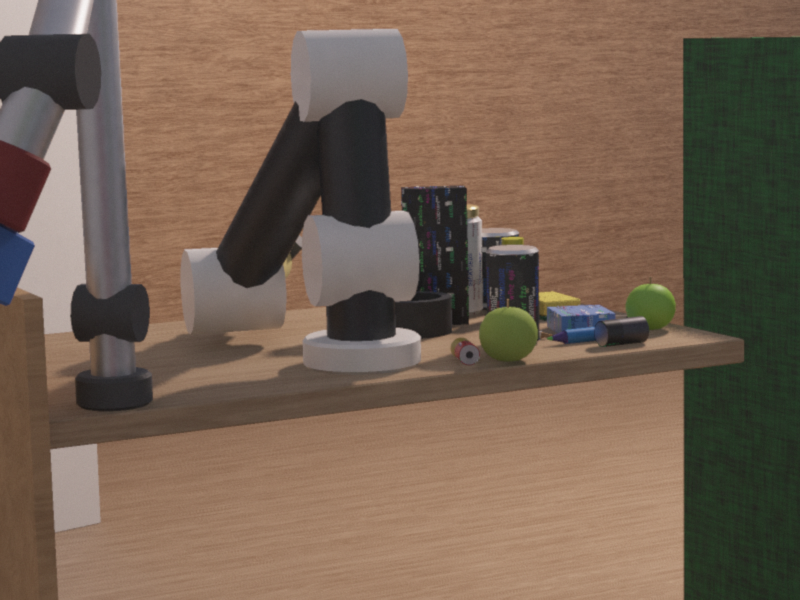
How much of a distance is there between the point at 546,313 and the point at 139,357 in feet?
1.857

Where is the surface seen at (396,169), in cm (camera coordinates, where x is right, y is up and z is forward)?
(-1.1, 40.4, 565.8)

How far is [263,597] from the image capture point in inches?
143.50

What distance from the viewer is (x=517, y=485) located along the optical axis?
449.2 centimetres

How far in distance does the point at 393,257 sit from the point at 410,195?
0.325m

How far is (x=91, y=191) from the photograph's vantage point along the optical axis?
192.6 cm

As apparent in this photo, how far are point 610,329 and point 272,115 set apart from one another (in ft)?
10.483

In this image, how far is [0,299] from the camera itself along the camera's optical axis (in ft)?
4.986

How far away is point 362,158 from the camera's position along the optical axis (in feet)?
6.992

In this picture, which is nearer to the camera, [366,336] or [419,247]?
[366,336]

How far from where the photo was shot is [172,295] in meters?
5.171

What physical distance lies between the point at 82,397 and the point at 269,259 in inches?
15.22

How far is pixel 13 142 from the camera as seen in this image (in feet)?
4.840

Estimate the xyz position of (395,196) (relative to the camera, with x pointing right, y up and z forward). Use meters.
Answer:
(-0.014, 0.321, 5.666)

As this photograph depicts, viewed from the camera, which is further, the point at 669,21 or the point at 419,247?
the point at 669,21

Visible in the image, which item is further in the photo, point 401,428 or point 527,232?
point 527,232

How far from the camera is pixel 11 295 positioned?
1.536m
